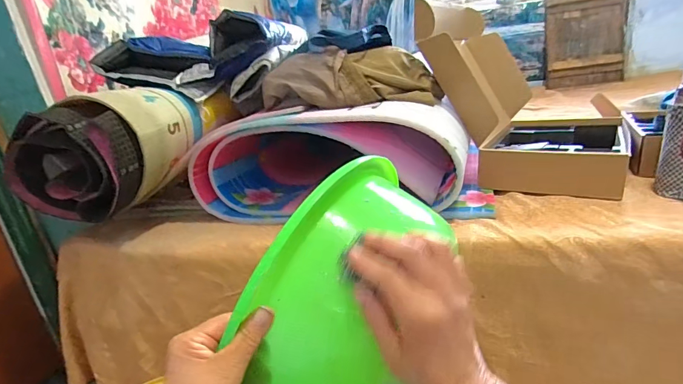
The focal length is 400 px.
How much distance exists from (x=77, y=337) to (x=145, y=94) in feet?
2.068

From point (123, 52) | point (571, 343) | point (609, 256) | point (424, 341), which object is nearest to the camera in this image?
point (424, 341)

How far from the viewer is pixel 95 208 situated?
0.788m

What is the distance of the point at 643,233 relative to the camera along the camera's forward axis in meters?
0.583

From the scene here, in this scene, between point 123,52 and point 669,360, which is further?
point 123,52

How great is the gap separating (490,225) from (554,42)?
6.010ft

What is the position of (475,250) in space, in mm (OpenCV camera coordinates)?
(216, 95, 636)

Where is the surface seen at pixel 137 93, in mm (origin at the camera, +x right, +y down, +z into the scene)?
(-419, -200, 831)

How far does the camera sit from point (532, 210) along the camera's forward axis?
70.9 cm

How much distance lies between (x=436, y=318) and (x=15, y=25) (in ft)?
3.675

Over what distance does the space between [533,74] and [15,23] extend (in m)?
2.171

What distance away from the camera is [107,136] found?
0.753 m

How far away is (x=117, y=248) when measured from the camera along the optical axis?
34.35 inches

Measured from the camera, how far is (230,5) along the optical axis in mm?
1881

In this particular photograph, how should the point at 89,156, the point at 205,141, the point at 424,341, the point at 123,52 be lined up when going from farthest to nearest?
the point at 123,52 > the point at 205,141 > the point at 89,156 > the point at 424,341

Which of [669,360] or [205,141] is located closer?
[669,360]

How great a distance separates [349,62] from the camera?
2.610ft

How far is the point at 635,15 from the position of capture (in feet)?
6.765

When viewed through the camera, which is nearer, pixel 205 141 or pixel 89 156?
pixel 89 156

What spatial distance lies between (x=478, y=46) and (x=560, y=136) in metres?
0.327

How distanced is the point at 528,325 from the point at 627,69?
2.065 metres

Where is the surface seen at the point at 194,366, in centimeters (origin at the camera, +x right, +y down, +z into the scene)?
(-10.9, 13.1, 29.1)

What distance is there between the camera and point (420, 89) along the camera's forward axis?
2.640 feet
